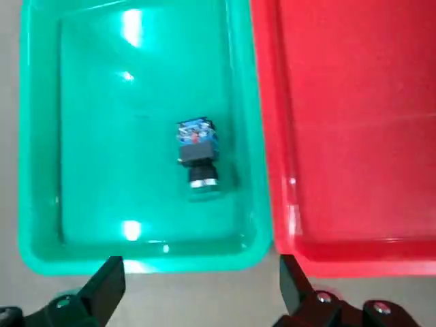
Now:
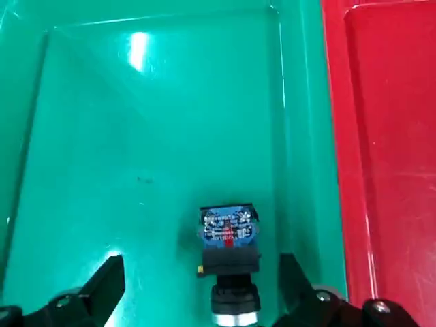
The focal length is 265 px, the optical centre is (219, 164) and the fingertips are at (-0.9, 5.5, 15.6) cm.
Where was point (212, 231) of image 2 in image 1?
[184, 136]
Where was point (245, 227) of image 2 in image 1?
[204, 130]
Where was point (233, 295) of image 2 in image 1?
[200, 170]
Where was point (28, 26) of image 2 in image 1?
[46, 16]
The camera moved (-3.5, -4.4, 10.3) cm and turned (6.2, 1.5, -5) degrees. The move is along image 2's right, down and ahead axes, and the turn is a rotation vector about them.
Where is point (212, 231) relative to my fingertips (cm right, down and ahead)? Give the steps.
In image 1: (184, 136)
Lens distortion: small
Without the rotation = (184, 136) rotated by (-6.2, -1.5, 5) degrees = (178, 161)
Shift in y = 161 - 231 = -70 px
Pixels from centre = 161 - 164 = -3 px
Depth = (focal length * move down - pixels from centre * move ahead) / shift = (265 * (-4.4) - (-3) * 10.3) / (-70) = (-1166 - (-30.9)) / (-70) = -1135.1 / (-70) = 16.2 cm
Right of the camera = (x - centre x) * depth / focal length = (212 - 219) * 16.2 / 265 = -0.4 cm
Down from the camera = (y - centre y) * depth / focal length = (231 - 164) * 16.2 / 265 = 4.1 cm
Offset = (right, down, depth) - fingertips = (-0.4, 4.1, 16.2) - (-0.9, 5.5, 15.6) = (0.5, -1.4, 0.6) cm
If I closed now, would that point be between the fingertips? maybe
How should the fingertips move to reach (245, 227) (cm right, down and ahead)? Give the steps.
In image 1: (204, 130)
Lens distortion: small
Without the rotation = (204, 130) rotated by (-6.2, -1.5, 5) degrees = (199, 157)
Shift in y = 157 - 227 = -70 px
Pixels from centre = 157 - 164 = -7 px
Depth = (focal length * move down - pixels from centre * move ahead) / shift = (265 * (-4.4) - (-7) * 10.3) / (-70) = (-1166 - (-72.1)) / (-70) = -1093.9 / (-70) = 15.6 cm
Right of the camera = (x - centre x) * depth / focal length = (245 - 219) * 15.6 / 265 = 1.5 cm
Down from the camera = (y - centre y) * depth / focal length = (227 - 164) * 15.6 / 265 = 3.7 cm
Offset = (right, down, depth) - fingertips = (1.5, 3.7, 15.6) - (-0.9, 5.5, 15.6) = (2.4, -1.8, 0.0) cm
If I closed now, would that point be between the fingertips? maybe
